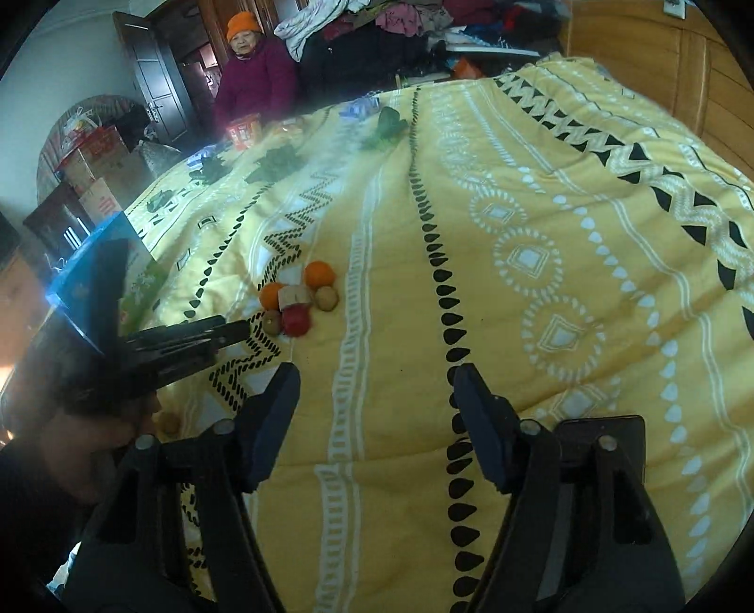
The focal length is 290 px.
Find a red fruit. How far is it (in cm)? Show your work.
Location: (297, 322)
Endpoints: (294, 305), (298, 336)
Apparent size = √((298 − 294)² + (336 − 305)²) = 31 px
Real size ≈ 3.0 cm
Depth = focal length × real size ÷ apparent size = 290 × 3.0 ÷ 31 = 28.1 cm
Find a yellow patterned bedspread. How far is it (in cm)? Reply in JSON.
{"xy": [548, 233], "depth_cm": 25.8}
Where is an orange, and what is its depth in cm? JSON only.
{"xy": [318, 275], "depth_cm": 29.0}
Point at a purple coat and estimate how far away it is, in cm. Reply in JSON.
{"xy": [260, 84], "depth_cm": 105.5}
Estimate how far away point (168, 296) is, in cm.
34.5
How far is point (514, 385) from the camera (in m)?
0.175
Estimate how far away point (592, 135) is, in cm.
32.7
